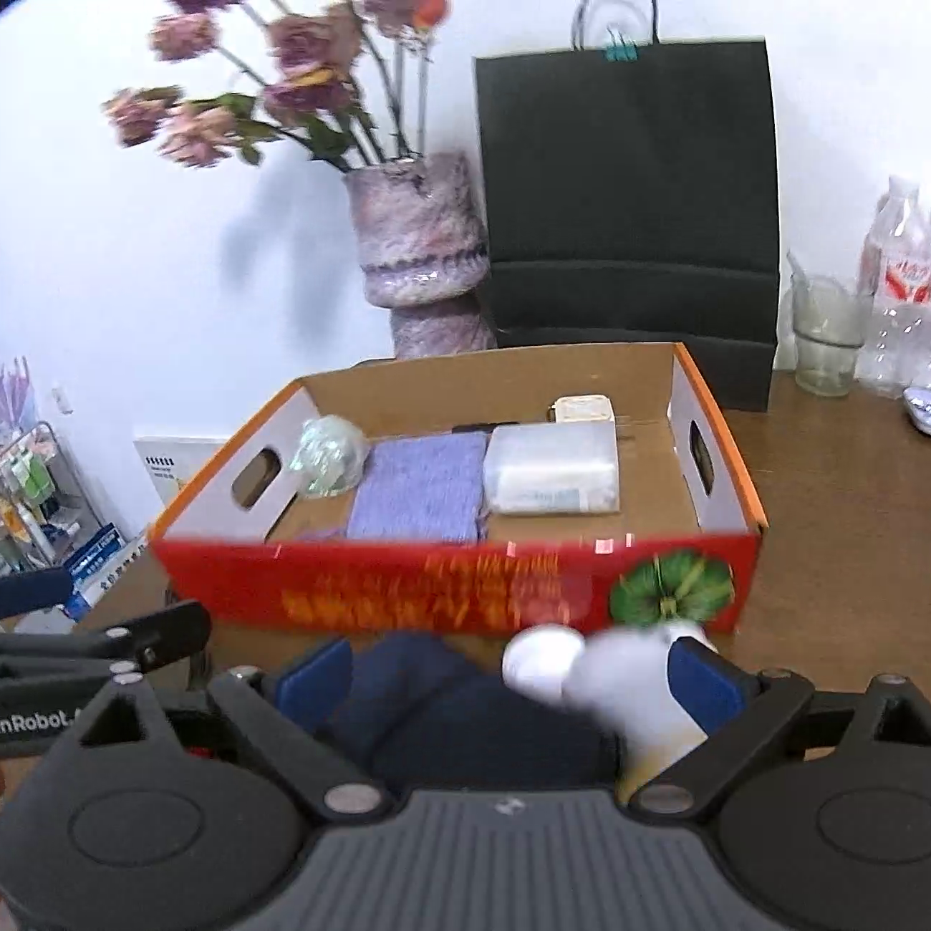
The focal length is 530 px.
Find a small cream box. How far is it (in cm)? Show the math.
Location: (586, 409)
Endpoints: (550, 409), (612, 407)
Size in the image = sqrt((612 - 550)^2 + (409 - 407)^2) = 62 px
True size ≈ 4.6 cm
Distance = focal length * true size / size in the image = 530 * 4.6 / 62 = 39.3 cm
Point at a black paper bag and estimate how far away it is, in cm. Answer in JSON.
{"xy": [629, 201], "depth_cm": 37.6}
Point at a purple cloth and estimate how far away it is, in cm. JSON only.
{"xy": [422, 495], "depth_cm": 36.6}
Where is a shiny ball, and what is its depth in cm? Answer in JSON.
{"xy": [329, 448], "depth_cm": 37.9}
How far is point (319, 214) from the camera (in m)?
0.567
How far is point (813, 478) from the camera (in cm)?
34.6
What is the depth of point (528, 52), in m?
0.325
